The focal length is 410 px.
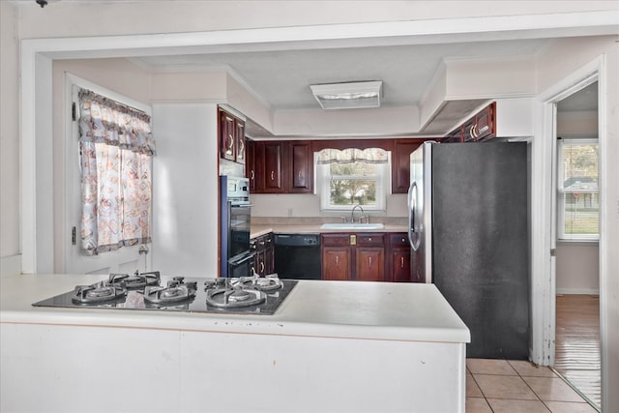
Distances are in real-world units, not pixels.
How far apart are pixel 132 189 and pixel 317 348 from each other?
2317mm

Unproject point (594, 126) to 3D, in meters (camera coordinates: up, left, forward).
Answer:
(0.98, -3.48, 4.98)

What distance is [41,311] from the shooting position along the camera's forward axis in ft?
4.58

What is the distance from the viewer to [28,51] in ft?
6.70

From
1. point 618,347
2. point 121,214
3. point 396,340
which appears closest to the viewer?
point 396,340

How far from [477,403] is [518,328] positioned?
900 mm

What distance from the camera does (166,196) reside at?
3.42 meters

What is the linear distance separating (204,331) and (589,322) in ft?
14.0

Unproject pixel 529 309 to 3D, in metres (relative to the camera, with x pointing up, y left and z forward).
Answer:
(-0.80, -1.72, 3.20)

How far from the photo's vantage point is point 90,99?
259cm

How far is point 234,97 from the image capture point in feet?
11.8

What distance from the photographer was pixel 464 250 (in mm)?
3238

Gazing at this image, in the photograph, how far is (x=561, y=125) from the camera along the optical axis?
5.06 m

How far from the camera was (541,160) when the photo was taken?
3070mm

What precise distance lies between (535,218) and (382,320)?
2.38m

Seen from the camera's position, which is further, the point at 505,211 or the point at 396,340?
the point at 505,211

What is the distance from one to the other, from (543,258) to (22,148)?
11.3 ft

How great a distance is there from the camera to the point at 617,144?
6.65 ft

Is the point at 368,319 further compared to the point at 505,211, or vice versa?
the point at 505,211

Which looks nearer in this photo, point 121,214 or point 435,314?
point 435,314

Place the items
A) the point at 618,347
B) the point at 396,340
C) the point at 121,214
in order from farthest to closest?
the point at 121,214, the point at 618,347, the point at 396,340

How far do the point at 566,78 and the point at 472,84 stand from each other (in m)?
0.74

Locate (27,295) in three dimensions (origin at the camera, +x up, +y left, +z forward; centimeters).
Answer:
(-35, 112, 163)
